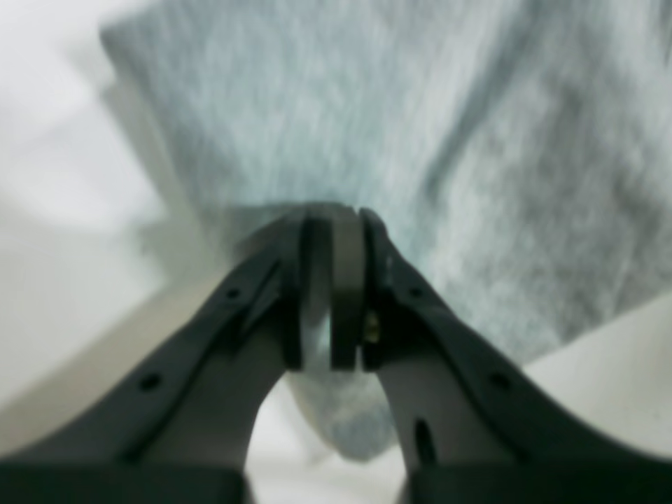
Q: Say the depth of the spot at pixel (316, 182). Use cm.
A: Around 11.9 cm.
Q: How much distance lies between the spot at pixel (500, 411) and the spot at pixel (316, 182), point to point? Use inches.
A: Just about 3.3 in.
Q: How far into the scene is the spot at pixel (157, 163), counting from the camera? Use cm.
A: About 12.4 cm.
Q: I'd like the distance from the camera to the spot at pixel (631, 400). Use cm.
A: I'd estimate 18.2 cm.
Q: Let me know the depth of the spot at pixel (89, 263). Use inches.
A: The depth is 5.0 in.
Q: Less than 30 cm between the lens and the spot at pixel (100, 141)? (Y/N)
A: Y
